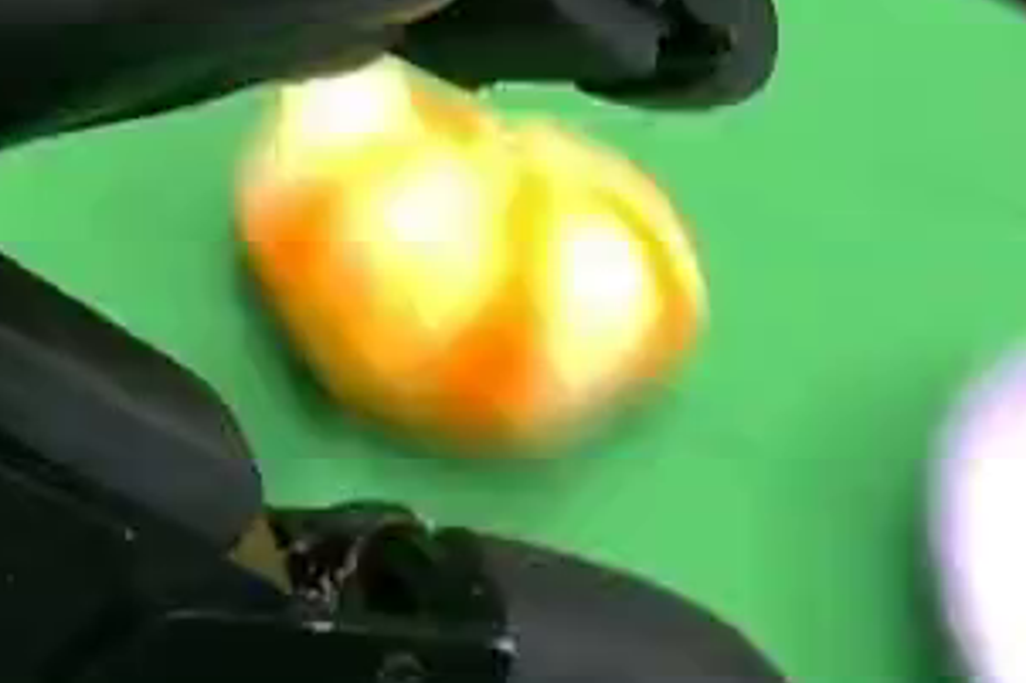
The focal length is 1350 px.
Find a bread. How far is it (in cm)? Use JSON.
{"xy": [463, 276], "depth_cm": 27.0}
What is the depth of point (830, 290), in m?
0.381
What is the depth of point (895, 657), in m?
0.291
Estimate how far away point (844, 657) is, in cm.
28.6
